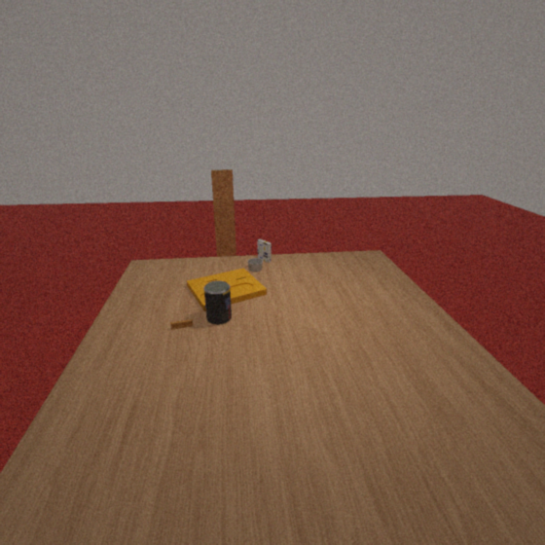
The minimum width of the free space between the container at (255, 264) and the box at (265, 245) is 1.8 inches.
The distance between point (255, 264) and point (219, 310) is 14.1 inches.
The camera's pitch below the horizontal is 26°.
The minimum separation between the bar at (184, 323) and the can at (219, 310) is 1.6 inches.
